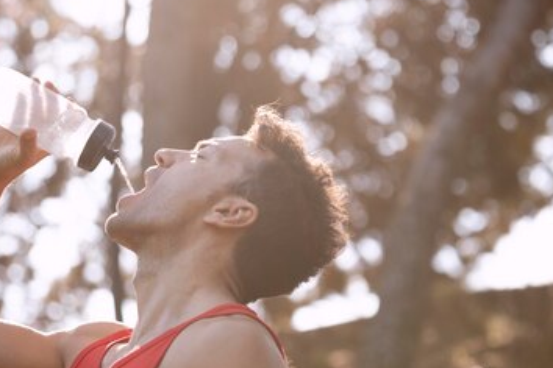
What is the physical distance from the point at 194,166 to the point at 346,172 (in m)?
9.81

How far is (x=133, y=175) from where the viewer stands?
7792mm

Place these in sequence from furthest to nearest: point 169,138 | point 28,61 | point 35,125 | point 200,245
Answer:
point 28,61
point 169,138
point 35,125
point 200,245

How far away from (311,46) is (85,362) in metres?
9.53

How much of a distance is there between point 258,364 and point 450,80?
32.8ft

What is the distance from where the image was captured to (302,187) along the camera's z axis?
10.8 feet

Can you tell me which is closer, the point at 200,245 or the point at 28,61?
the point at 200,245

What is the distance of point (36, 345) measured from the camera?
3.36 meters

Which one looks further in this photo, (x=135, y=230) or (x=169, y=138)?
(x=169, y=138)

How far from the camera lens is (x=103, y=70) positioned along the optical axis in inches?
491

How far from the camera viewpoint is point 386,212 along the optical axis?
13.2 meters

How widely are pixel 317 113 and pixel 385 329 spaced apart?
351 cm

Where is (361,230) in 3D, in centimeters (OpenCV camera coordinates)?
(88, 48, 1324)

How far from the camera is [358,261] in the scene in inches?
529

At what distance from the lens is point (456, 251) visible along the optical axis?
13259 mm

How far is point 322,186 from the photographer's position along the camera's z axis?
3.30 meters

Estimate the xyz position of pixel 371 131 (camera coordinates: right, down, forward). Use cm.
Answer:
(96, -53, 1295)

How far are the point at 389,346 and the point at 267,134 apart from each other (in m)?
6.55

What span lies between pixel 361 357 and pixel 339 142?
3541 millimetres

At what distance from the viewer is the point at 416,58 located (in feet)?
41.2

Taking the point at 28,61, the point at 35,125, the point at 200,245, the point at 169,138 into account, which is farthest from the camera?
the point at 28,61

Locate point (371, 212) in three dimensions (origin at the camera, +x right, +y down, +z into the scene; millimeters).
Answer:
(977, 299, 13198)

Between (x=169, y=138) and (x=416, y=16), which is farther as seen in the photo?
(x=416, y=16)
